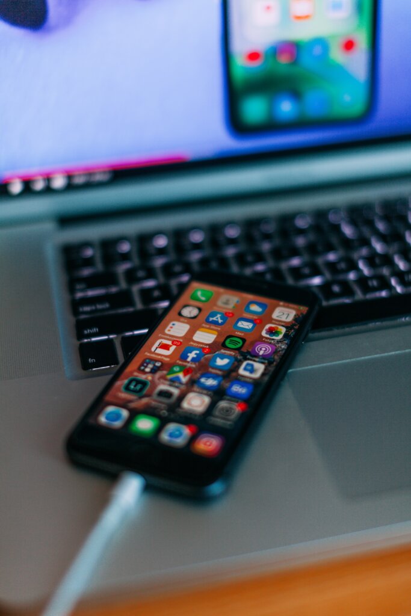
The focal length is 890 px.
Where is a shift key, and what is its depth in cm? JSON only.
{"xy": [115, 324], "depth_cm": 40.9}
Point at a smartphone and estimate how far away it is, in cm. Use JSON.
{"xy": [197, 384], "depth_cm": 36.5}
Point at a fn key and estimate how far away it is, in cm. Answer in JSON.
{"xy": [98, 355], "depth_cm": 39.4}
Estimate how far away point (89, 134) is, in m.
0.477
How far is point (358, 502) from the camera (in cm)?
33.2
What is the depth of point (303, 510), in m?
0.330
